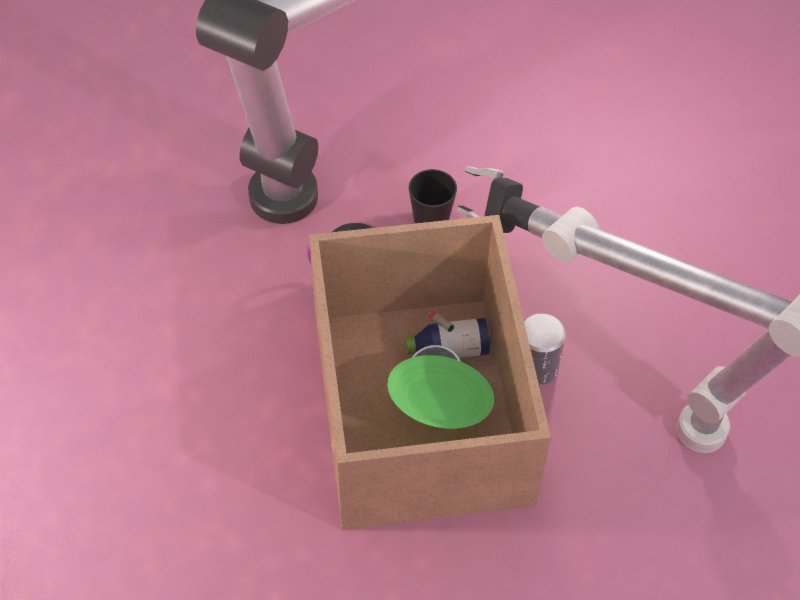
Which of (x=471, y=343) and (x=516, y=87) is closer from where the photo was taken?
(x=471, y=343)

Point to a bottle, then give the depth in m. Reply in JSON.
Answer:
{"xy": [457, 340], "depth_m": 2.089}

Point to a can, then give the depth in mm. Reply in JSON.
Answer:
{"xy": [545, 344], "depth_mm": 2024}

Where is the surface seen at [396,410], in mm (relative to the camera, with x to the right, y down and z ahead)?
(-6, 178, 2077)

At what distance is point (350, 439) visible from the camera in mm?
2046

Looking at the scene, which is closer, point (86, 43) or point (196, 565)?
point (196, 565)

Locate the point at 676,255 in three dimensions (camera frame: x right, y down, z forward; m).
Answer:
(0.485, -0.078, 2.263)

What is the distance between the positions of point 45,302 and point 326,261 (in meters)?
0.51

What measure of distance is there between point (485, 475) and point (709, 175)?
2.690 ft

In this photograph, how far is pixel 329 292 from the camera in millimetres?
2116

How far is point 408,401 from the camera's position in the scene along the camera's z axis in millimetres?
1987

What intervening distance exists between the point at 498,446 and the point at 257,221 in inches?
28.20

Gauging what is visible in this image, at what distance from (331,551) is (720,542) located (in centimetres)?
58.9

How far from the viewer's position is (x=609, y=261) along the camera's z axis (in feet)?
6.27

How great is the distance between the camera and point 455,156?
7.834ft

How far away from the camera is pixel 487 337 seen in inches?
82.42

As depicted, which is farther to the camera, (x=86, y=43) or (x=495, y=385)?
(x=86, y=43)

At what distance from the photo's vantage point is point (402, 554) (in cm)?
194.0

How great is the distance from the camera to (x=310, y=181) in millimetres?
2305
